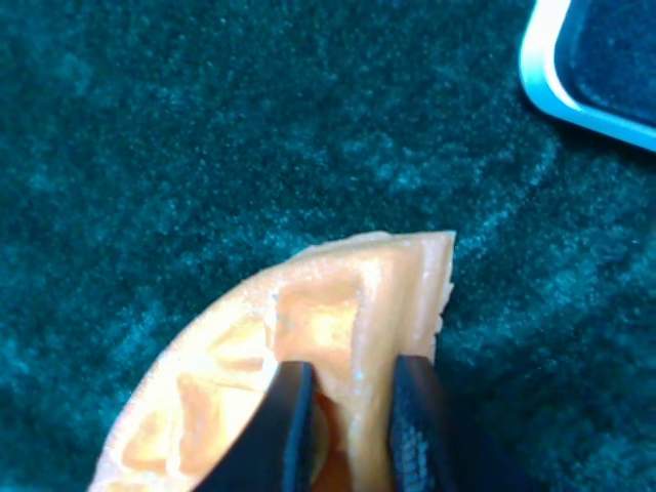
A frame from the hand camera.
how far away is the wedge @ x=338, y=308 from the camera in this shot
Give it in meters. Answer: 0.12 m
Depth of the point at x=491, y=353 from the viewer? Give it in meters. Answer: 0.18 m
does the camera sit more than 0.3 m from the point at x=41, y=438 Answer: nope
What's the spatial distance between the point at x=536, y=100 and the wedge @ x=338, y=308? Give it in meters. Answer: 0.08 m
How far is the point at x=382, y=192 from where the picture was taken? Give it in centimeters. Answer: 17 cm
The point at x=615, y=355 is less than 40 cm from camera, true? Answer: yep
